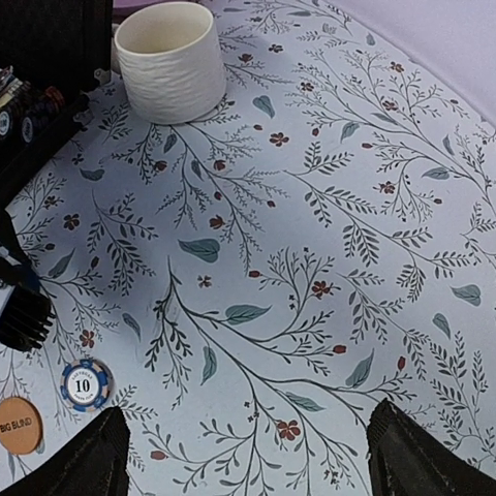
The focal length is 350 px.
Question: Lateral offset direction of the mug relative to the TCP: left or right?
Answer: left

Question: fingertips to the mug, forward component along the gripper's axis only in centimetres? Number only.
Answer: 29.5

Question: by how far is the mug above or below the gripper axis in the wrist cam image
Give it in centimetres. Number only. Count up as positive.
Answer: 13.8

